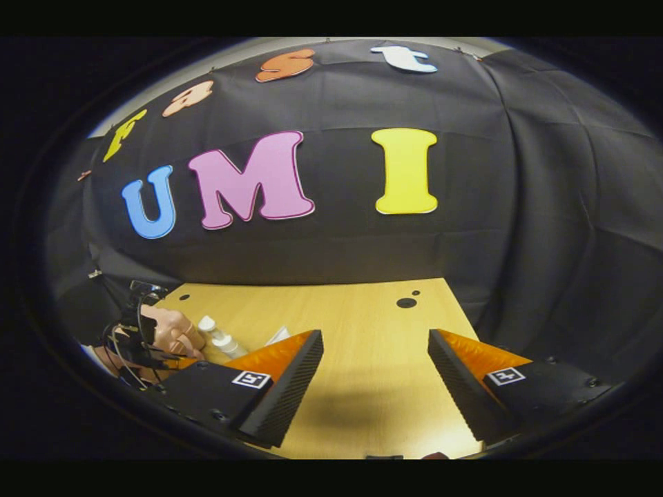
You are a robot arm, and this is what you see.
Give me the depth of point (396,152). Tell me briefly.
Point (396,152) sits 0.446 metres from the camera.

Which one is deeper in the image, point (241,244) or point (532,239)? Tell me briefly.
Checking point (532,239) against point (241,244), the farther from the camera turns out to be point (241,244).

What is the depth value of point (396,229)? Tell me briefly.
The camera is separated from point (396,229) by 0.550 metres.

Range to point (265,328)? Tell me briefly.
The range from the camera to point (265,328) is 0.527 metres.

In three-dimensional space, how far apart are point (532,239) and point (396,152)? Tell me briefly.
Going straight from point (532,239) to point (396,152) covers 0.483 metres.

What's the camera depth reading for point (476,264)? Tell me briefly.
Relative to the camera, point (476,264) sits at a depth of 0.552 metres.

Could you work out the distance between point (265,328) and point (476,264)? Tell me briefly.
The distance separating point (265,328) and point (476,264) is roughly 0.689 metres.

